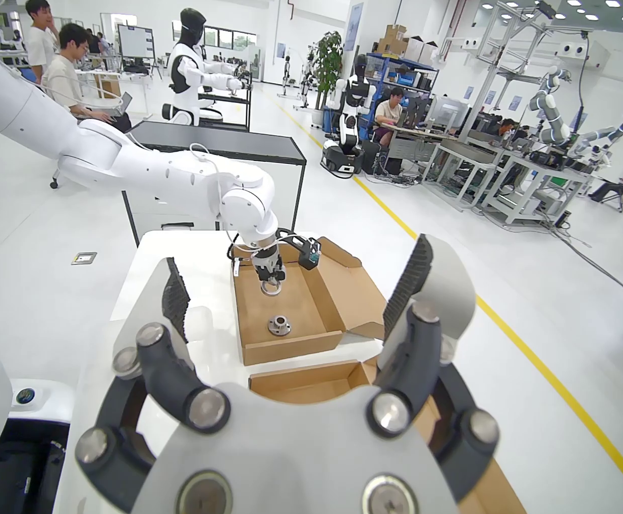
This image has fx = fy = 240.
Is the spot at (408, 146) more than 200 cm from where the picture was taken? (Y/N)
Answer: Y
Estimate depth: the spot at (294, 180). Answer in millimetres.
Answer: approximately 1035 mm
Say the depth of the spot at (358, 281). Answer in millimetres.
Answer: approximately 821 mm
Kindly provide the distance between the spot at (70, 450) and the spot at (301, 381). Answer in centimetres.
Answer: approximately 37.0 cm
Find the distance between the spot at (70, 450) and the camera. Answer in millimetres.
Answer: approximately 331 mm
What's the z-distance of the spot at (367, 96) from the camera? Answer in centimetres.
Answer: approximately 316.8 cm
